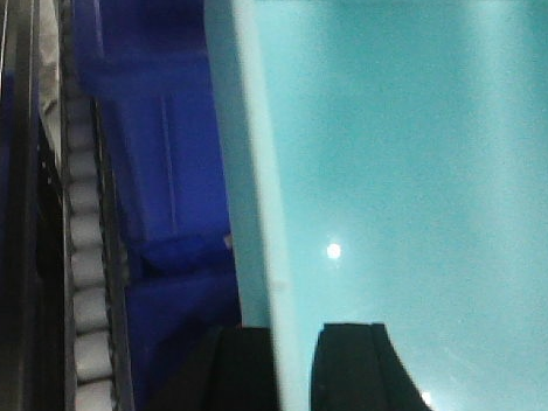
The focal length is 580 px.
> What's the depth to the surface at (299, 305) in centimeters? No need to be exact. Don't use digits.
Twenty centimetres
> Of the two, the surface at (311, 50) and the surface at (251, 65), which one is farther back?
The surface at (311, 50)
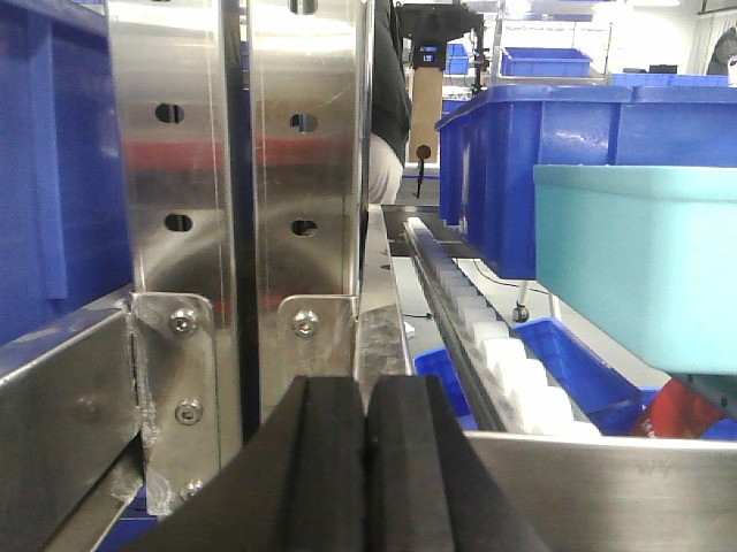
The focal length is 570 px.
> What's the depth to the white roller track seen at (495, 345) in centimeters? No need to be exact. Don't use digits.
Thirty-nine centimetres
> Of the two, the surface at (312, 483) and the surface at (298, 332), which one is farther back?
The surface at (298, 332)
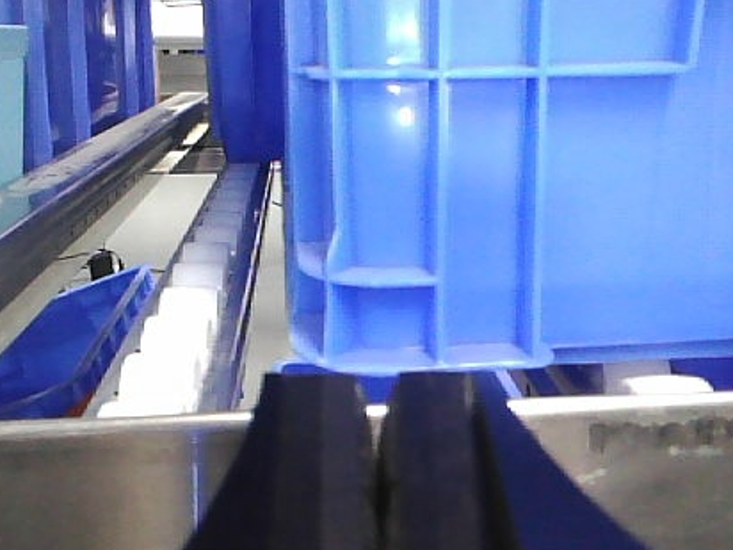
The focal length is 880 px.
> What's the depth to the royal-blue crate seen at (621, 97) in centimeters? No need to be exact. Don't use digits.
Twenty-four centimetres
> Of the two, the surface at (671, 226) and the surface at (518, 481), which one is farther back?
The surface at (671, 226)
